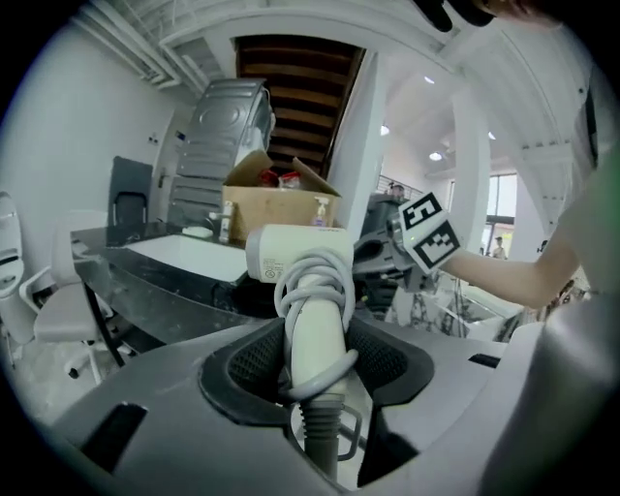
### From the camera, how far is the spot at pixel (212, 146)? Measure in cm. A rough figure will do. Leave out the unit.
75

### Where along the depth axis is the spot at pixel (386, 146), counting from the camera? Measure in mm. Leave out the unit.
3602

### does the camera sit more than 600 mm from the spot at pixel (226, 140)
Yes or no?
Yes

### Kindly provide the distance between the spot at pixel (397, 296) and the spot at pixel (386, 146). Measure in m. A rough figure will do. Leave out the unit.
4.68

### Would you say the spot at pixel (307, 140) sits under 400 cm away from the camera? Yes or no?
Yes

